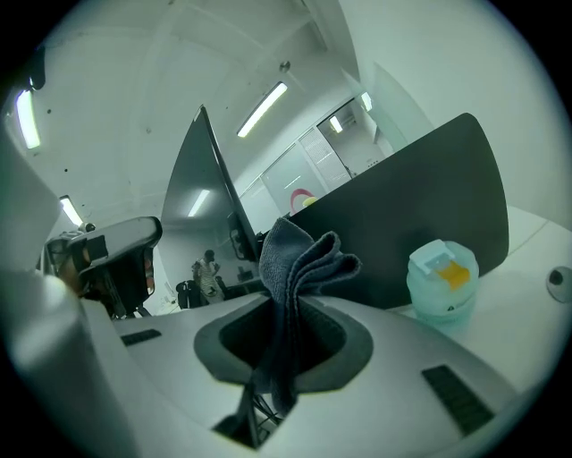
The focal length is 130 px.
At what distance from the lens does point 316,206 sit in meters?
0.212

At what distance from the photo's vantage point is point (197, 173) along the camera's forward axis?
162 mm

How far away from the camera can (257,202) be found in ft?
11.231

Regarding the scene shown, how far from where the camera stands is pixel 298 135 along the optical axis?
7.816 feet

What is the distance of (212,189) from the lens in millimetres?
149

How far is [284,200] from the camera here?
9.831ft

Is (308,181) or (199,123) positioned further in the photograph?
(308,181)

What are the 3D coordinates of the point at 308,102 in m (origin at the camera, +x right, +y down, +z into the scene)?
(0.458, -2.393, 2.035)

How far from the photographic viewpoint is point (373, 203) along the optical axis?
167 millimetres

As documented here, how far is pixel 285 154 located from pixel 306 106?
41.96 inches

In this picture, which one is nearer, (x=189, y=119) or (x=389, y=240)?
(x=389, y=240)

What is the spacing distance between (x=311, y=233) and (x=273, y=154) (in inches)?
119.89

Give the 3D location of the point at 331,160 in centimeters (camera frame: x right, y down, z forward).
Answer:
(83.8, -119.8, 223.8)

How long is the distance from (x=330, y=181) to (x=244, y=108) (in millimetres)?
2441

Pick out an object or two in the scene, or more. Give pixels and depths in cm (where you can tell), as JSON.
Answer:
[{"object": "pale teal container", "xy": [442, 282]}, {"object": "white desk", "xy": [527, 237]}, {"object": "folded grey cloth", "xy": [304, 260], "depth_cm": 10.4}, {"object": "dark panel", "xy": [402, 198], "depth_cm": 14.2}]

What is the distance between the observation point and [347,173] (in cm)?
216.6

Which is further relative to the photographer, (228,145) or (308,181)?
(228,145)

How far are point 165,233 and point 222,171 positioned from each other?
0.355 metres
